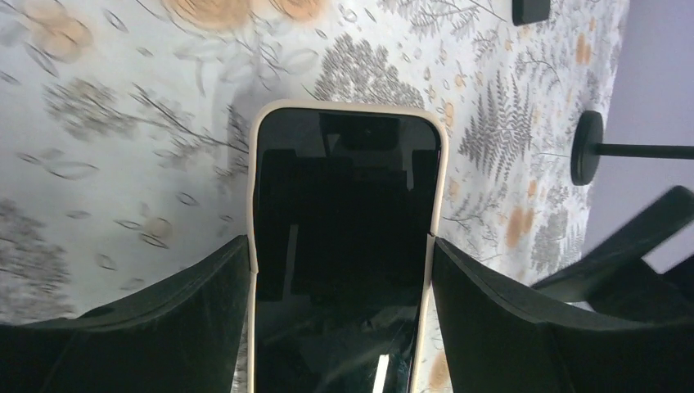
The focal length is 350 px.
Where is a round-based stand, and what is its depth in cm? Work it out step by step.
Position in the image: (588, 128)
Endpoints: (581, 185), (591, 110)
Size in pixels = √((591 − 581)² + (185 − 110)²) = 76 px
Real size ≈ 10.9 cm
Depth = focal length × real size ÷ size in pixels = 350 × 10.9 ÷ 76 = 50.2 cm
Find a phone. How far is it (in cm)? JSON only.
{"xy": [348, 159], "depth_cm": 13.2}
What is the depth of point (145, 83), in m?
0.12
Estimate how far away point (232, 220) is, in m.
0.15
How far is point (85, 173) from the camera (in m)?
0.11
